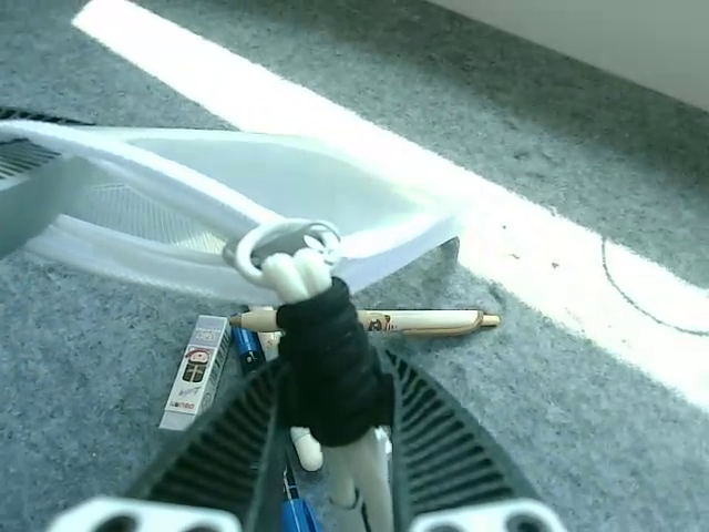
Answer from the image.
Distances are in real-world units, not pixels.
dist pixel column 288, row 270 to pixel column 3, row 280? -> 10.1 inches
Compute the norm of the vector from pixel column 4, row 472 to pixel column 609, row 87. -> 18.7 inches
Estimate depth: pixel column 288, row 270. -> 4.3 inches
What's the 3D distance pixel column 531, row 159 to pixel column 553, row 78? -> 4.1 inches
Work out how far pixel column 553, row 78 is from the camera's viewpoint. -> 16.4 inches
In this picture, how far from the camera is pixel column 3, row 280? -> 11.2 inches
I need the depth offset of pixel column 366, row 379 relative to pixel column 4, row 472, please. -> -4.4 inches
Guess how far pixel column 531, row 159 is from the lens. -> 14.2 inches
